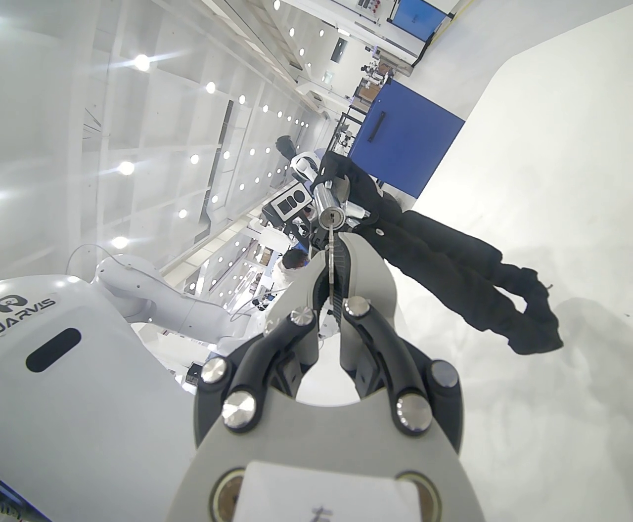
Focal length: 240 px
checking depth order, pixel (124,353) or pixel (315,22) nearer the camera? pixel (124,353)
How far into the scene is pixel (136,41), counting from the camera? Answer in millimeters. 2640 mm
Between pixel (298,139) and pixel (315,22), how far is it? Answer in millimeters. 2593 mm
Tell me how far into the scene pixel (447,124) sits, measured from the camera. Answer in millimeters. 1048 mm
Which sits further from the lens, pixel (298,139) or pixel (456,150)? pixel (298,139)
